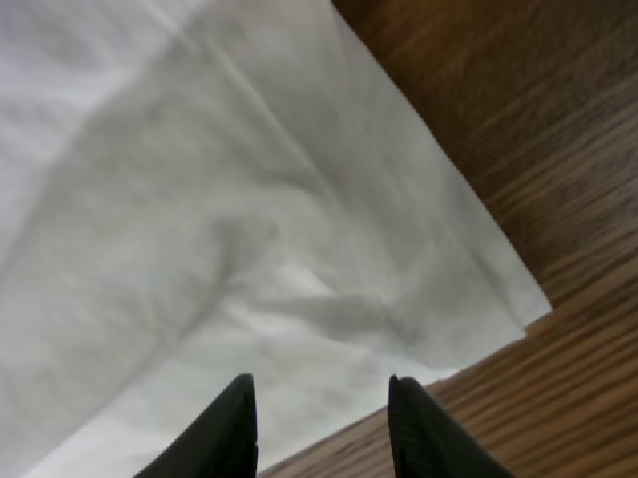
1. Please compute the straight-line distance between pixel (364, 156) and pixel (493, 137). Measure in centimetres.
Just about 3.1 cm.
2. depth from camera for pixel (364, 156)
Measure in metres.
0.105 m, roughly.
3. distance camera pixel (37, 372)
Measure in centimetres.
Pixel (37, 372) sits about 14.1 cm away.
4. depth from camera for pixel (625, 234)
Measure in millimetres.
104 mm, roughly.
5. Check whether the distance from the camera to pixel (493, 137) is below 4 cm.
No.
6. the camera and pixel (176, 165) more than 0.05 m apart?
Yes.
